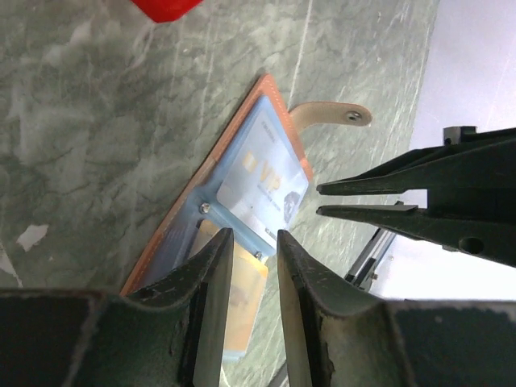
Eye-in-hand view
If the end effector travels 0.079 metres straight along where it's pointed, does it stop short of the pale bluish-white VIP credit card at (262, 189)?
No
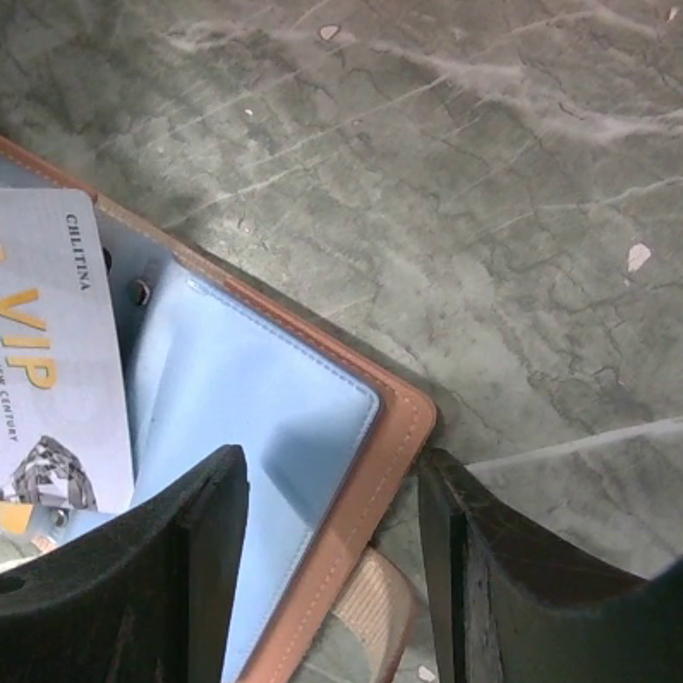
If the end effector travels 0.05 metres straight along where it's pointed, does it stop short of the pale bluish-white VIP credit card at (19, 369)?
No
